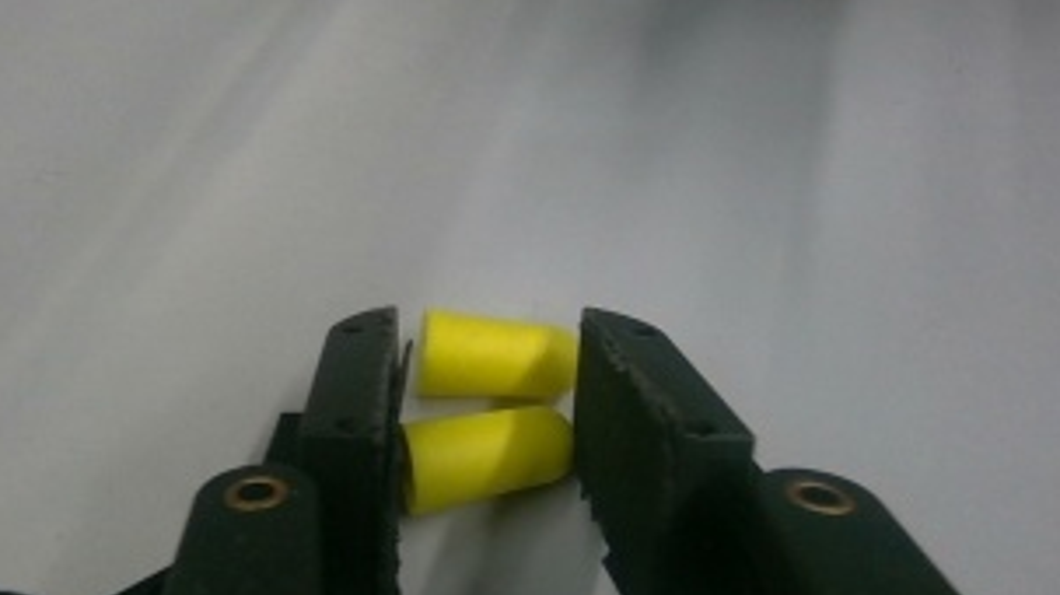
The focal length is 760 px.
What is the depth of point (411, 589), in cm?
10.0
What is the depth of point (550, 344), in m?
0.100
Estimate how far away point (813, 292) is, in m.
0.128
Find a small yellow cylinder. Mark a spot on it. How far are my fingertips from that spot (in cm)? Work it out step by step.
Where the fingertips would meet: pixel (492, 369), depth ≈ 11.2 cm
Small yellow cylinder: pixel (481, 456), depth ≈ 10.1 cm
Forward = object depth - fingertip depth = 10.1 - 11.2 = -1.1 cm
Right of the fingertips ≈ -0.3 cm
Down from the fingertips ≈ 1.1 cm
Total distance = √(forward² + right² + down²) = √((-1.1)² + (-0.3)² + 1.1²) = 1.6 cm
